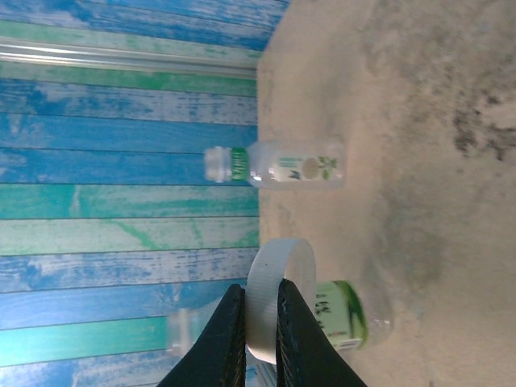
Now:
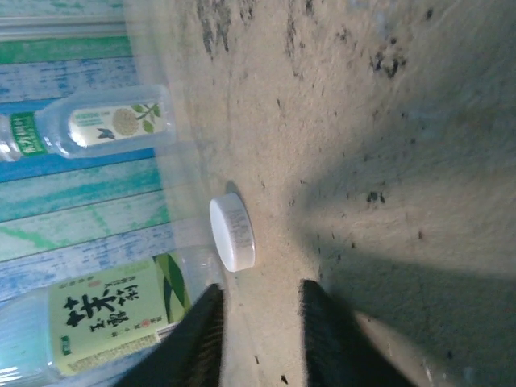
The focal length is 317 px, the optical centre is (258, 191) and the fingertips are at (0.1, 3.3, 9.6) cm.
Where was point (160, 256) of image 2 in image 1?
[339, 283]
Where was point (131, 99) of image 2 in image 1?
[318, 151]
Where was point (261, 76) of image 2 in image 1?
out of view
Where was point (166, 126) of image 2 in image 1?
[336, 176]
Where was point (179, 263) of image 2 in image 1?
[356, 292]
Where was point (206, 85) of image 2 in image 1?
[442, 168]
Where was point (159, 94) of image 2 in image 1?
[338, 150]
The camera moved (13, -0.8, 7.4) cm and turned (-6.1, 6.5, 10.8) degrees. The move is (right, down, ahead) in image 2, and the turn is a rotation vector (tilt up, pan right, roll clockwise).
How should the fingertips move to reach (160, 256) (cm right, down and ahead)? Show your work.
In image 1: (339, 283)
Lens distortion: small
Corrected for the turn = (339, 283) rotated by (6.1, -6.5, -10.8) degrees = (312, 233)
Shift in x = 312 - 160 = 152 px
Pixels from centre = 312 - 258 = 54 px
Depth = (focal length * move right - pixels from centre * move ahead) / shift = (317 * 13 - 54 * 7.4) / 152 = (4121 - 399.6) / 152 = 3721.4 / 152 = 24.5 cm
Right of the camera = (x - centre x) * depth / focal length = (160 - 258) * 24.5 / 317 = -7.6 cm
Down from the camera = (y - centre y) * depth / focal length = (256 - 191) * 24.5 / 317 = 5.0 cm
From the fingertips = (right, down, depth) - fingertips = (-7.6, 5.0, 24.5) - (0.1, 3.3, 9.6) = (-7.7, 1.7, 14.9) cm
Between the fingers? no
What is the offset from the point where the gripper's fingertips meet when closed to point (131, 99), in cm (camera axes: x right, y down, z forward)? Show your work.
In image 1: (318, 151)
Lens distortion: small
Corrected for the turn = (318, 151) rotated by (6.1, -6.5, -10.8) degrees = (271, 110)
Shift in x = 271 - 131 = 140 px
Pixels from centre = 271 - 258 = 13 px
Depth = (focal length * move right - pixels from centre * move ahead) / shift = (317 * 13 - 13 * 7.4) / 140 = (4121 - 96.2) / 140 = 4024.8 / 140 = 28.7 cm
Right of the camera = (x - centre x) * depth / focal length = (131 - 258) * 28.7 / 317 = -11.5 cm
Down from the camera = (y - centre y) * depth / focal length = (99 - 191) * 28.7 / 317 = -8.3 cm
From the fingertips = (right, down, depth) - fingertips = (-11.5, -8.3, 28.7) - (0.1, 3.3, 9.6) = (-11.6, -11.6, 19.1) cm
Between the fingers? no
